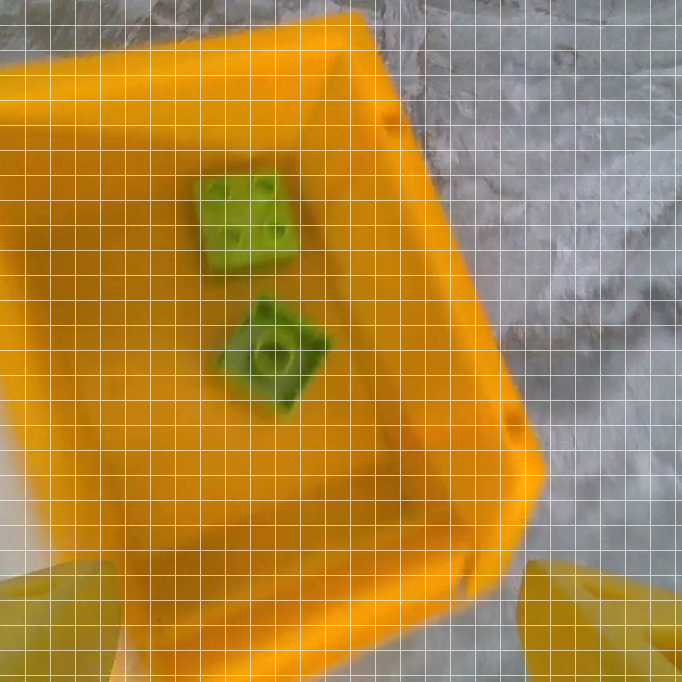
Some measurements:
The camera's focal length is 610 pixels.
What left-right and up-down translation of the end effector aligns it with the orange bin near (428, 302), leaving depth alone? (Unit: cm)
Right 3.1 centimetres; up 1.3 centimetres
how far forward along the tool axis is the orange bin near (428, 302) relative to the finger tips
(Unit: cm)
~9.4 centimetres
